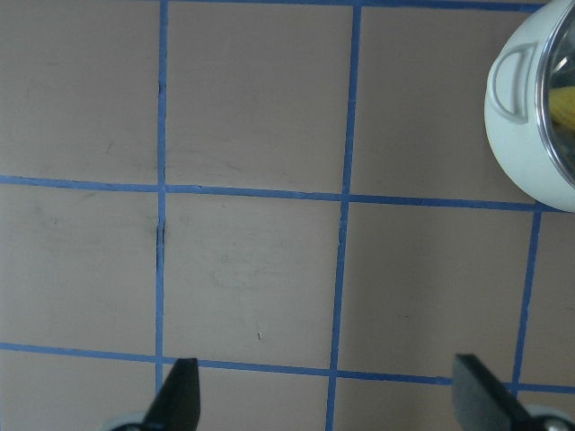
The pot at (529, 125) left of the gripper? nope
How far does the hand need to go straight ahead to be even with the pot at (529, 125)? The pot at (529, 125) is 25.0 cm ahead.
